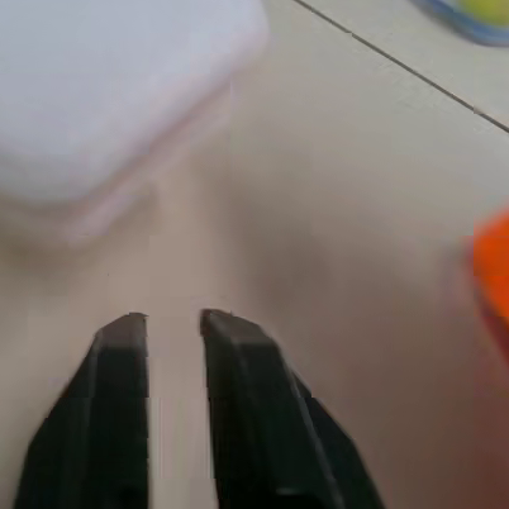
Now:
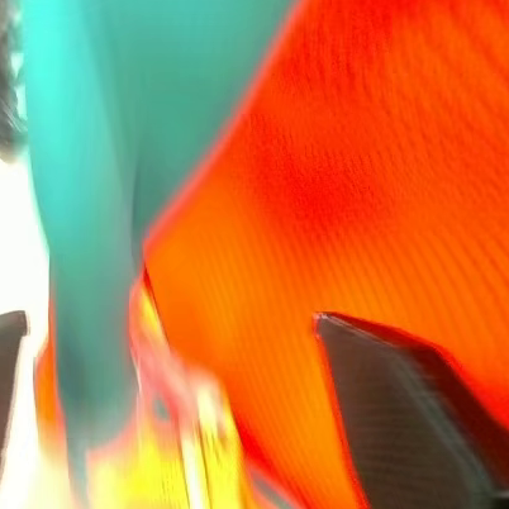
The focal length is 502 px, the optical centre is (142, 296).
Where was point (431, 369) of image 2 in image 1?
on the gripper
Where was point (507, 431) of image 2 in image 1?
on the gripper
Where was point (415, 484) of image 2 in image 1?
on the gripper
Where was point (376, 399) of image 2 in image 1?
on the gripper
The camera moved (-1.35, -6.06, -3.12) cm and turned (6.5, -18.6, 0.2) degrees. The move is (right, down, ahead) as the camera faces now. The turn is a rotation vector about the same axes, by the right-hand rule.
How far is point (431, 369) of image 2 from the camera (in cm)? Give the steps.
In image 1: it moves with the camera, so can't triangulate
Depth by eye ≈ 7.2 cm
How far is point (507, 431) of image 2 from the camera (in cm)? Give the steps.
In image 1: it moves with the camera, so can't triangulate
Depth by eye ≈ 6.1 cm
